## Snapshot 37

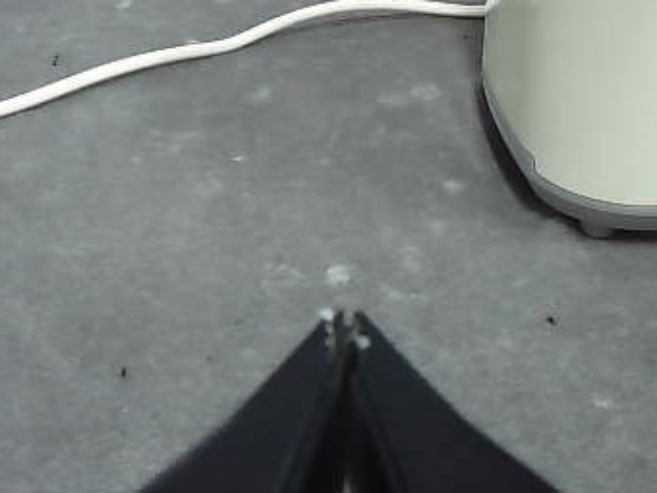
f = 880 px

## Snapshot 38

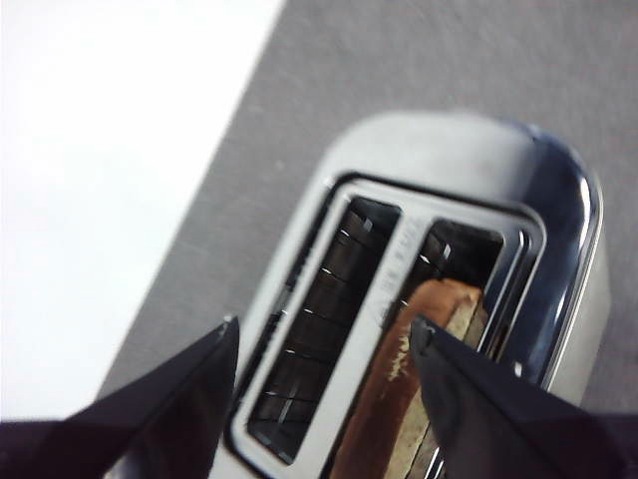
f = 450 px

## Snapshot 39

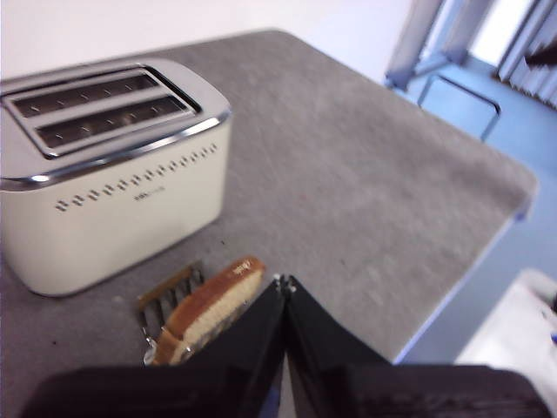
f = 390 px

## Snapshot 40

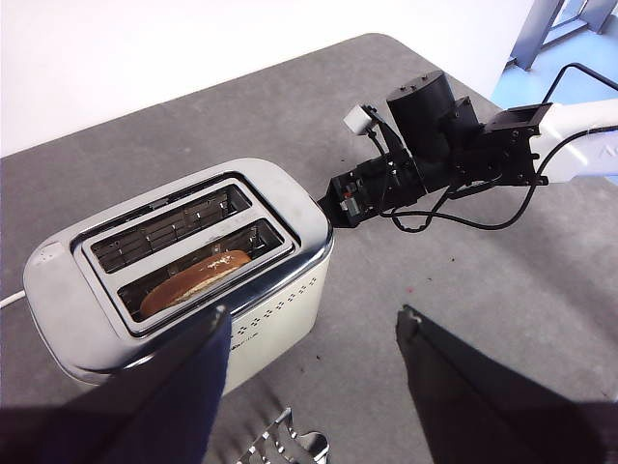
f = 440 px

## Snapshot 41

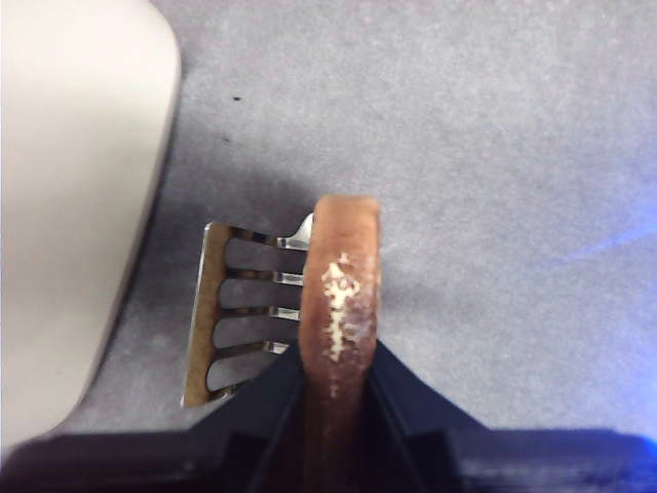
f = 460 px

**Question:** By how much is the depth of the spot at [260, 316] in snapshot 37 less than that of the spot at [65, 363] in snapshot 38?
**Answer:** 240 millimetres

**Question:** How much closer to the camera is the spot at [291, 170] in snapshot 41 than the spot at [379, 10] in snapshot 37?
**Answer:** 270 millimetres

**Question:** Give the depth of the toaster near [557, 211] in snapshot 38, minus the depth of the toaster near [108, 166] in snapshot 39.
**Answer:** -149 millimetres

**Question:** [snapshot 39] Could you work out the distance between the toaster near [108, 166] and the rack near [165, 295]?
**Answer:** 179 millimetres

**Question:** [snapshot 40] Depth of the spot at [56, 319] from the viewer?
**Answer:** 330 millimetres

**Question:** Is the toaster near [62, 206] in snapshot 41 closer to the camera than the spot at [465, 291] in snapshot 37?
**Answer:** yes

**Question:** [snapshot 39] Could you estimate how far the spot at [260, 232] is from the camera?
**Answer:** 559 millimetres

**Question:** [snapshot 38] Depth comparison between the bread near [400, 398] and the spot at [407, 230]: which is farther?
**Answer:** the spot at [407, 230]

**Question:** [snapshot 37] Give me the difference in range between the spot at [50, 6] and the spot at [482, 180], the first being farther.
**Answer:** 183 millimetres

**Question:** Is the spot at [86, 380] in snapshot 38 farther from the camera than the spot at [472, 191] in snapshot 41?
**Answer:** yes

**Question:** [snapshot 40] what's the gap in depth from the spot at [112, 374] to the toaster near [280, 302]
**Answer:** 75 millimetres

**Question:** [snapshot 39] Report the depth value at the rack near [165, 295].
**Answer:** 461 millimetres

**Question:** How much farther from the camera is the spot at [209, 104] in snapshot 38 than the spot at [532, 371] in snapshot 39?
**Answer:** 146 millimetres

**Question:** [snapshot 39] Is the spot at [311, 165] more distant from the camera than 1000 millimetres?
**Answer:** no

